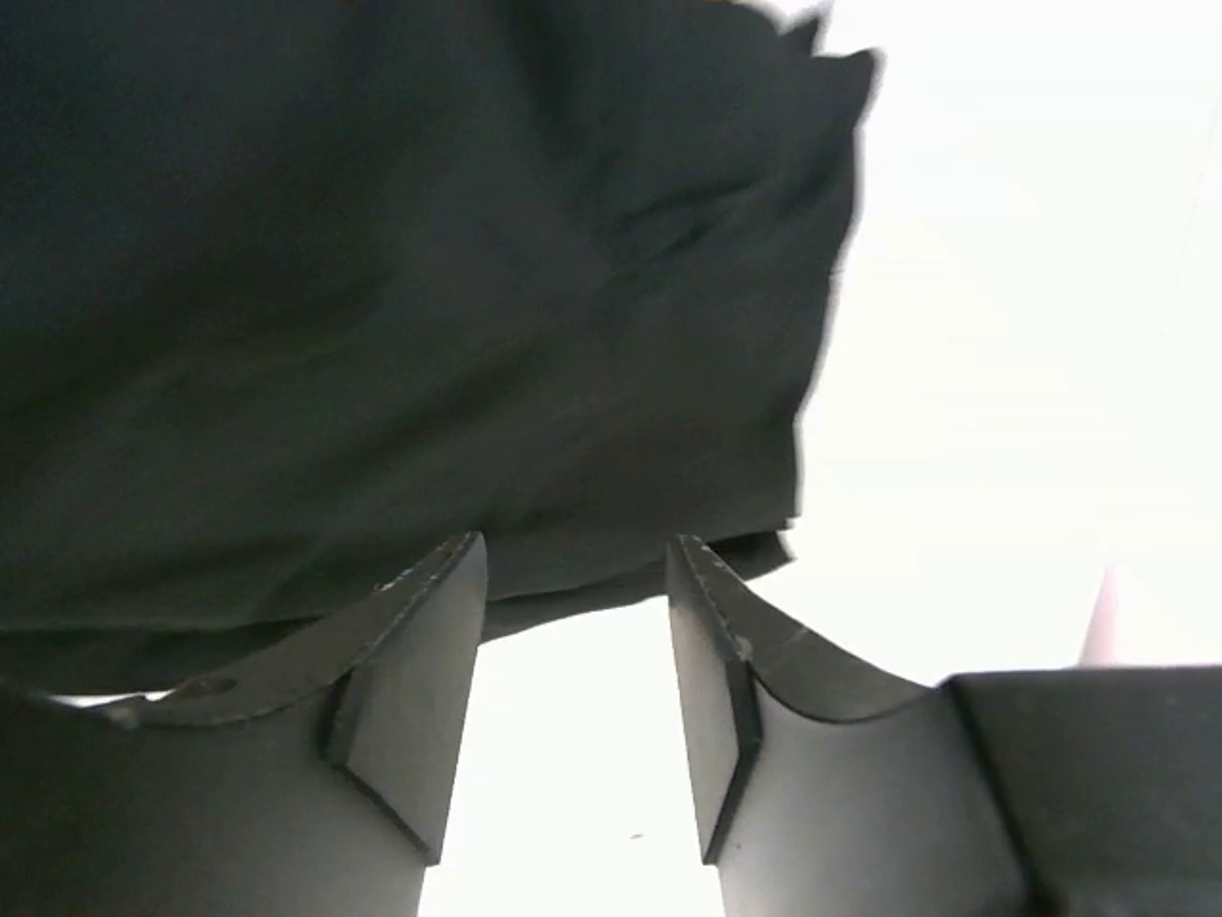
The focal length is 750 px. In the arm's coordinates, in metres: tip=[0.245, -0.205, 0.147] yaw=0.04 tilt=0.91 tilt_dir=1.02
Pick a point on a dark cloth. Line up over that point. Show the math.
Dark cloth: pixel (382, 285)
Where the gripper would land: (408, 477)
Gap right in the image ~ -0.009 m
Gap up in the image ~ 0.056 m
Image right, in the arm's axes = (cos(yaw), sin(yaw)) = (cos(0.04), sin(0.04)) = (0.999, 0.040)
Image up, in the arm's axes = (-sin(yaw), cos(yaw)) = (-0.040, 0.999)
Move = gap right * image right + gap up * image up = -0.009 * (0.999, 0.040) + 0.056 * (-0.040, 0.999) = (-0.011, 0.056) m
Goal = tip + move = (0.245, -0.205) + (-0.011, 0.056) = (0.234, -0.149) m
Length of the move = sqrt((-0.011)**2 + 0.056**2) = 0.057 m
Lined up already (within 0.02 m)? 0.057 >= 0.02, so no
